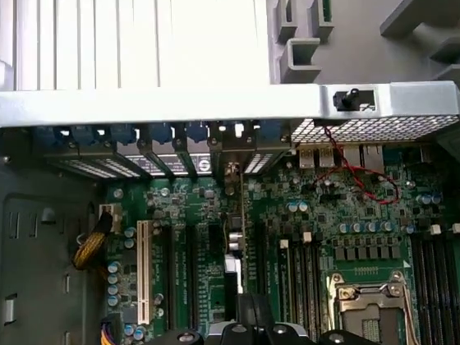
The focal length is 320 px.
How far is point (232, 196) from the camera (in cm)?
29.6
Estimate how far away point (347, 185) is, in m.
0.300
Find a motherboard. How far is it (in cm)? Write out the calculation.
Location: (338, 259)
Opposite edges: (106, 276), (459, 258)
Span in pixels = sqrt((459 - 106)^2 + (276 - 258)^2) = 353 px
True span: about 31.9 cm
Distance from the camera = focal length * true span / span in pixels = 320 * 31.9 / 353 = 28.9 cm
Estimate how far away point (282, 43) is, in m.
0.326
